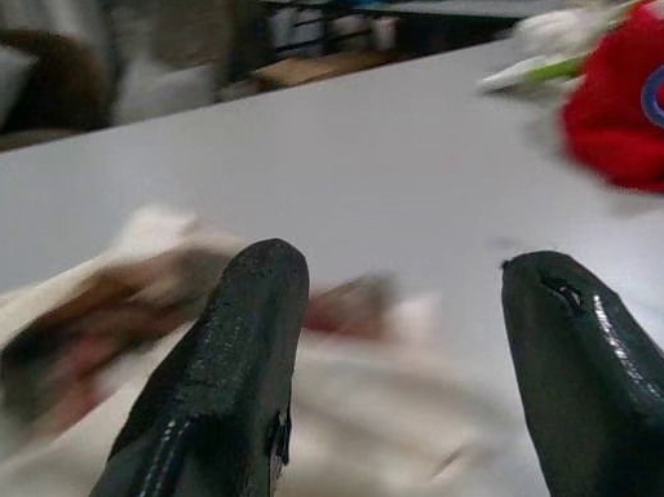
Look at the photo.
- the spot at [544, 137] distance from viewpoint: 0.480 metres
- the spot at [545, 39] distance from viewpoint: 0.656 metres
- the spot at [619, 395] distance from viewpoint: 0.061 metres
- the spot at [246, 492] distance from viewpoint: 0.068 metres
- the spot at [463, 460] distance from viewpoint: 0.186 metres
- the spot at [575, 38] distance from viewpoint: 0.633 metres
